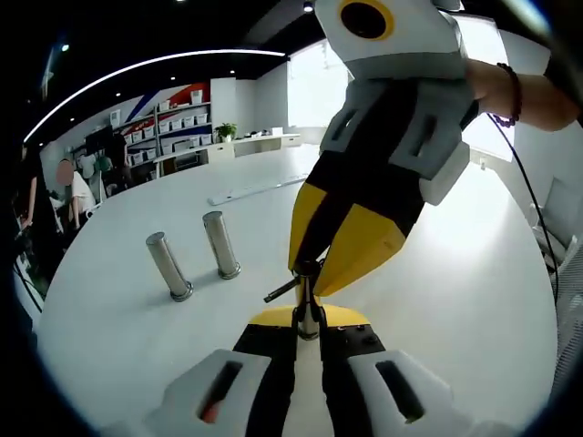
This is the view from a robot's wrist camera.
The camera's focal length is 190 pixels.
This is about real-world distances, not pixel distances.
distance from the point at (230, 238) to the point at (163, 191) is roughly 0.431m
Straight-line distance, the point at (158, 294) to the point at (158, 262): 0.053m.
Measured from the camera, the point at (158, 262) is 0.126m away.
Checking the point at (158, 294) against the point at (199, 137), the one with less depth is the point at (158, 294).
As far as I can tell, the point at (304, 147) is 1.056m from the camera.
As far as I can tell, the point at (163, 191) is 0.479m from the camera.
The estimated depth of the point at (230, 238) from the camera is 0.242m.
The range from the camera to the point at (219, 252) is 0.165m.
